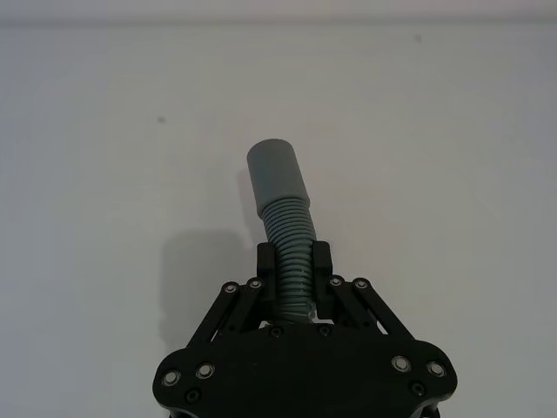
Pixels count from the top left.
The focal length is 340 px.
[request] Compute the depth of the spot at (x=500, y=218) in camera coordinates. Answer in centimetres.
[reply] Around 23.3 cm.
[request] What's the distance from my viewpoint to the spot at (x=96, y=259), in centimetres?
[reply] About 20.8 cm.
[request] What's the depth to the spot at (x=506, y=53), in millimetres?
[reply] I'd say 327 mm.
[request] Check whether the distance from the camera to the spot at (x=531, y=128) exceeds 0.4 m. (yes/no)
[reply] No.
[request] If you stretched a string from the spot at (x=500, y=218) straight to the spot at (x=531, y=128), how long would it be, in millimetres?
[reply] Best guess: 102 mm.
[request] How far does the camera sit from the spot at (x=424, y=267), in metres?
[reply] Depth: 0.213 m.
